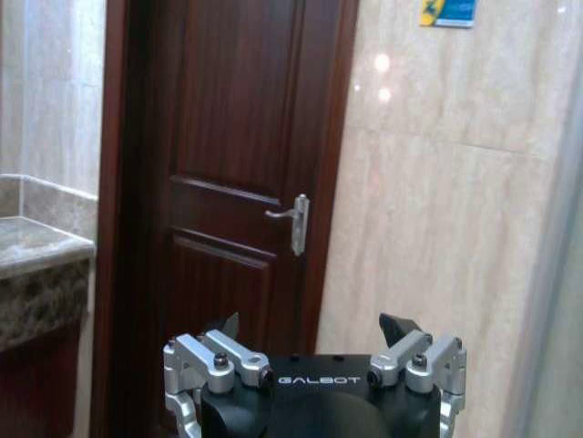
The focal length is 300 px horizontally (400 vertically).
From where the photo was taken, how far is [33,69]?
107.9 centimetres

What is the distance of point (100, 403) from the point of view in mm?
1088

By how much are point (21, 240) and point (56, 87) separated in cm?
42.8

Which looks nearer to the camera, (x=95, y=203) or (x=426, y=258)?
(x=426, y=258)

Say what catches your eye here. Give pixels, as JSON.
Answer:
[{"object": "blue sticker", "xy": [449, 12]}]

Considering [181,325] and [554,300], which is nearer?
[554,300]

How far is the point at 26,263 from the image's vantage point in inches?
32.71

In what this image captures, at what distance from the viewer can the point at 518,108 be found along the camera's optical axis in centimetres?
72.3

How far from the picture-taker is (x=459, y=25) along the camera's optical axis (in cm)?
74.3

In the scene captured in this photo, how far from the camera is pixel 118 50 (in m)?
0.96

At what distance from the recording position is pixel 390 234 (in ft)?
2.65

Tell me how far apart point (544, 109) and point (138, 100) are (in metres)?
1.21

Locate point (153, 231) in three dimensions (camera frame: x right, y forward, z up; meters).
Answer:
(-0.536, 1.103, -0.024)

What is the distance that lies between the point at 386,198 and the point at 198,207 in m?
0.64

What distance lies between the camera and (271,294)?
1.00 m

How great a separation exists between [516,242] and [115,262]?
1.24 metres

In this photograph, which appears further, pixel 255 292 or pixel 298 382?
pixel 255 292

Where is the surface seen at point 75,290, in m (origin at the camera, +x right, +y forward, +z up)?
(-0.766, 1.012, -0.176)
